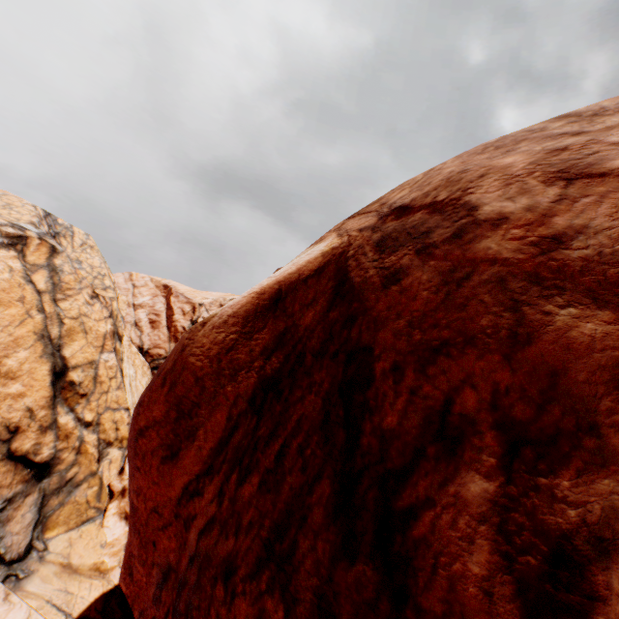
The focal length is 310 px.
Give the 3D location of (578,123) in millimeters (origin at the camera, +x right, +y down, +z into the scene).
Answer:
(2730, -1887, 3137)

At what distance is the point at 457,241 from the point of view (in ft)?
6.61

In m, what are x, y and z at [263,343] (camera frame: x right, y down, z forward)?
(-0.44, 0.33, 2.99)

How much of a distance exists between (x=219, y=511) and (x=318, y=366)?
1.57 metres

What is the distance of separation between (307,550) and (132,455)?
254 centimetres

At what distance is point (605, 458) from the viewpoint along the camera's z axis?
4.48 ft

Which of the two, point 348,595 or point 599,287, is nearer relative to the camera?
point 599,287

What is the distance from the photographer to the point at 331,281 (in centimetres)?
278

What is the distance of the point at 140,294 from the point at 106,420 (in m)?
23.6

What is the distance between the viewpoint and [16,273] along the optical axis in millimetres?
16625

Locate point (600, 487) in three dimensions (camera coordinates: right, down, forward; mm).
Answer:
(1265, 776, 1347)

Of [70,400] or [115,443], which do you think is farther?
[115,443]

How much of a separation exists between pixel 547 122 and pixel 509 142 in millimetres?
921

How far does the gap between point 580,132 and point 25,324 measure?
2242 centimetres

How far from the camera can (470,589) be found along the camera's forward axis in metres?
1.41

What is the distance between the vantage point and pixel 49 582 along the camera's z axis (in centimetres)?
1564

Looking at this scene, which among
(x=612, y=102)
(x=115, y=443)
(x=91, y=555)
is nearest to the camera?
(x=612, y=102)

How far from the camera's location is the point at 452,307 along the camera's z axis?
6.18ft

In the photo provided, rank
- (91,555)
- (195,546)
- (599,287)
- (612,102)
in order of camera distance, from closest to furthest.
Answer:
(599,287)
(195,546)
(612,102)
(91,555)

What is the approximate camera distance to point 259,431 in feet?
8.99

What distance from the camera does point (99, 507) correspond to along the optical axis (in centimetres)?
1916

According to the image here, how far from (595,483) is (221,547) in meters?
2.63

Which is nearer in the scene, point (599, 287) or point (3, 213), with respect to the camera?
point (599, 287)
